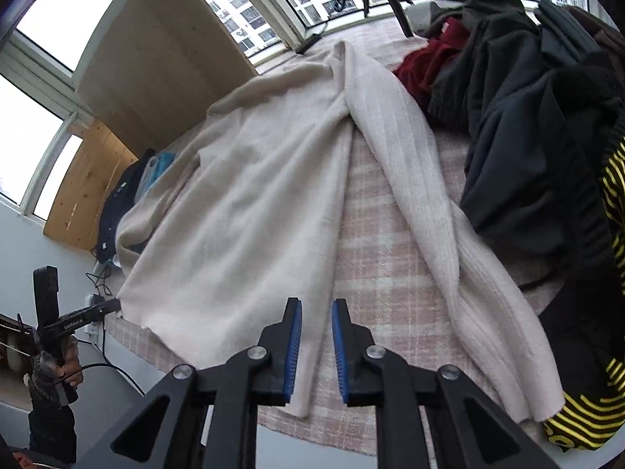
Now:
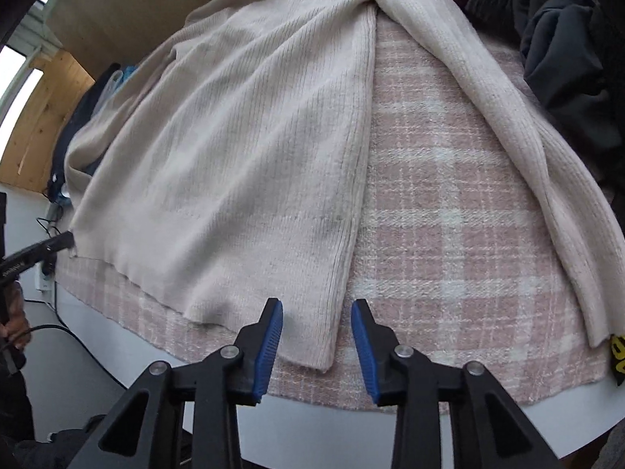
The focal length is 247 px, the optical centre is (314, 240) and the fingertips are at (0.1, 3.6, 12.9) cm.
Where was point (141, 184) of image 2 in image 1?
[179, 277]
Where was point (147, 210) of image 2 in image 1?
[185, 299]
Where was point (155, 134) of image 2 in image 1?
[191, 239]
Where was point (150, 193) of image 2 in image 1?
[187, 287]
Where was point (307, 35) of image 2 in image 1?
[297, 168]
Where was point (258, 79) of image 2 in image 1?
[262, 210]
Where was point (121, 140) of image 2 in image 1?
[159, 237]
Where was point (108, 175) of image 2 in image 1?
[150, 264]
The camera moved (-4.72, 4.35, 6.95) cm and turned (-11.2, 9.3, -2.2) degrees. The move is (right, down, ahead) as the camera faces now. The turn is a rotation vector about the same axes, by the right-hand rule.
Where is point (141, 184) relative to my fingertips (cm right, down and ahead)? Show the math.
Match in image 1: (179, 277)
Lens distortion: too large to triangulate
Depth by eye ≈ 18.5 cm
Right of the camera ≈ -16.3 cm
Down from the camera ≈ -5.2 cm
From the fingertips = (right, down, depth) - fingertips = (-16.3, -5.2, 18.5) - (0.1, 3.6, 12.9) = (-16.4, -8.8, 5.6) cm
If I closed now, would that point be between the fingertips? no
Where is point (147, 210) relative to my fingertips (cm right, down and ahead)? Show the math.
Match in image 1: (185, 299)
Lens distortion: too large to triangulate
Depth by eye ≈ 17.3 cm
Right of the camera ≈ -14.2 cm
Down from the camera ≈ -2.5 cm
From the fingertips = (right, down, depth) - fingertips = (-14.2, -2.5, 17.3) - (0.1, 3.6, 12.9) = (-14.3, -6.1, 4.4) cm
If I closed now, would that point be between the fingertips? no
